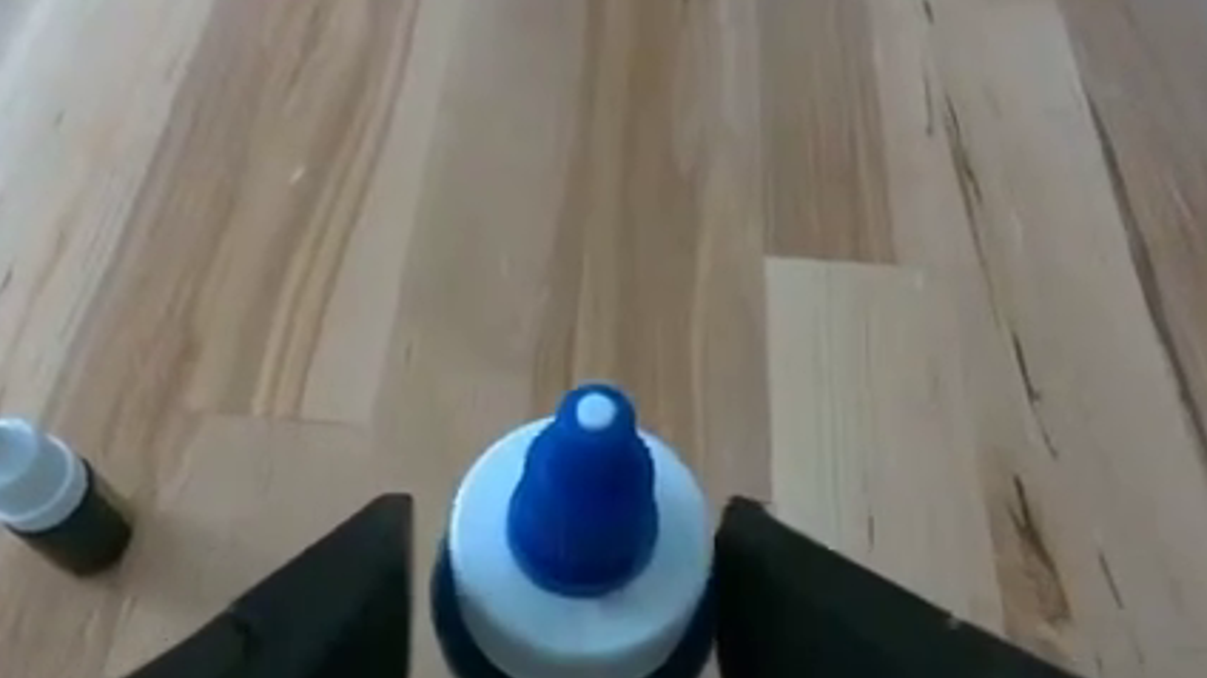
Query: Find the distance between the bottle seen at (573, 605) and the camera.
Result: 3.5 inches.
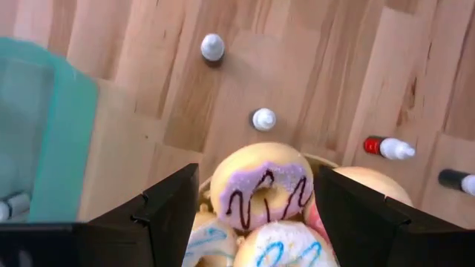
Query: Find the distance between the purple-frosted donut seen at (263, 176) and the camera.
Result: 6.6 inches.
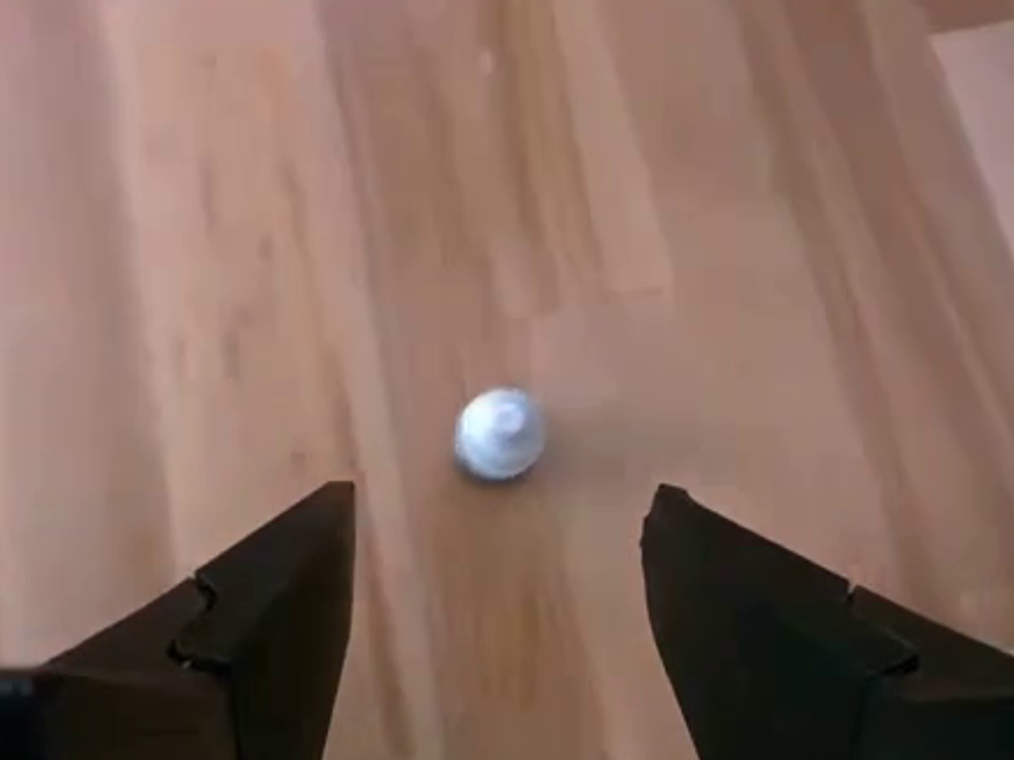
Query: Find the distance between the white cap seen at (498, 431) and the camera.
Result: 5.5 inches.
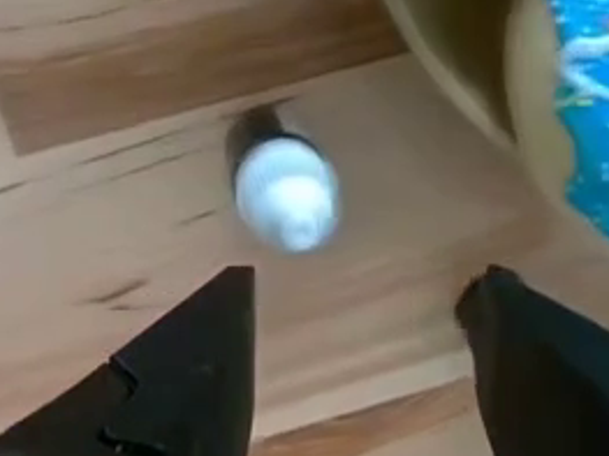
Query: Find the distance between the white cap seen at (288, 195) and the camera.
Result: 5.0 inches.
